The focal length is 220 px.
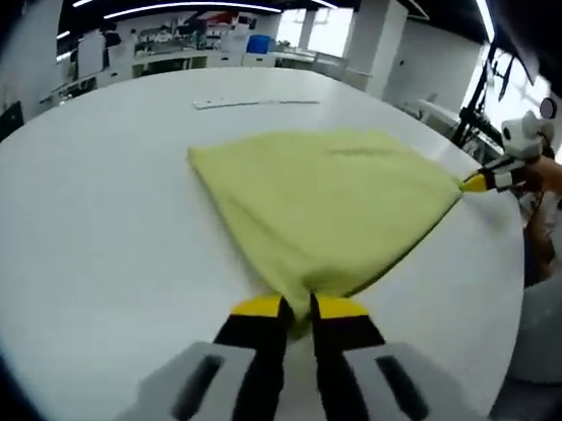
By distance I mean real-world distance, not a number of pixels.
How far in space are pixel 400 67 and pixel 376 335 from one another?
18.139ft

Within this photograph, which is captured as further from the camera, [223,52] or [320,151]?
[223,52]

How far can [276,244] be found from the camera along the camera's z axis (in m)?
0.150

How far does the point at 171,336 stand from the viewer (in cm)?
9.9

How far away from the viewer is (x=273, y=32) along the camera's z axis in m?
4.833

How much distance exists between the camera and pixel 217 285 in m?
0.130

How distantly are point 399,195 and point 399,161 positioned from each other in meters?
0.093

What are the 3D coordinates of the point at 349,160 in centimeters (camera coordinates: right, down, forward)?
(8.6, -6.3, 25.9)

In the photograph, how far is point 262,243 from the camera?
0.493ft

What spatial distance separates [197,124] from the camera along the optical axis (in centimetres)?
30.1

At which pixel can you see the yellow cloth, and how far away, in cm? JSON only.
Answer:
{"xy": [322, 205], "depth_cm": 19.0}

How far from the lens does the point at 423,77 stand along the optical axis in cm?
325.5

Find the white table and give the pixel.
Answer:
(94, 240)

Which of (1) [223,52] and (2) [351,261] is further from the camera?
(1) [223,52]

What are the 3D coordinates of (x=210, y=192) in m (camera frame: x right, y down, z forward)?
(-0.065, -0.017, 0.191)

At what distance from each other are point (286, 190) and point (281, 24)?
23.756 feet

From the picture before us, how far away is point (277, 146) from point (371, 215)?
13.8 cm

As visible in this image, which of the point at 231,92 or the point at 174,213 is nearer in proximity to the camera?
the point at 174,213

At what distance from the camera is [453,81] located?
2724 mm
